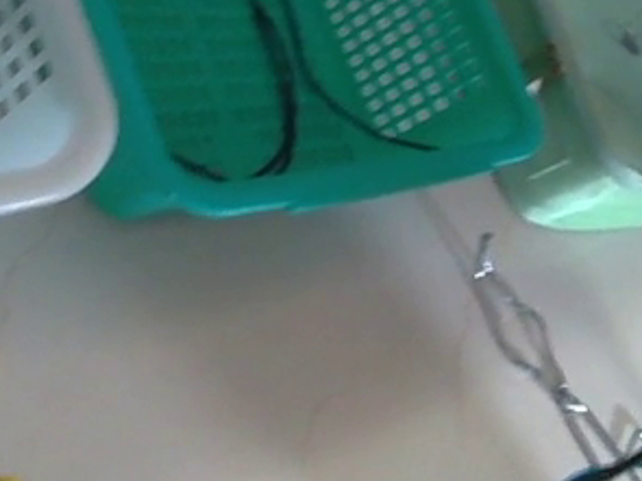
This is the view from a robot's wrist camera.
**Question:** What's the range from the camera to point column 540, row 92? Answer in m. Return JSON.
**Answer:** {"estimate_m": 0.572}

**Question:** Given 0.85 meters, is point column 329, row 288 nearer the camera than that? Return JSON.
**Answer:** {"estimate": true}

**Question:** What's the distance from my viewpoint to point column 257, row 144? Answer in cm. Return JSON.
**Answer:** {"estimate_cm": 48.4}

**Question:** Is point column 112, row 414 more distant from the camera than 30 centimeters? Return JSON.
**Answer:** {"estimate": true}

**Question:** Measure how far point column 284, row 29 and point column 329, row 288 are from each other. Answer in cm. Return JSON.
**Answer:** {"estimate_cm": 16.8}

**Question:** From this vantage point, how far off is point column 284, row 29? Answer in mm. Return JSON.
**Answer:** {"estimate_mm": 530}

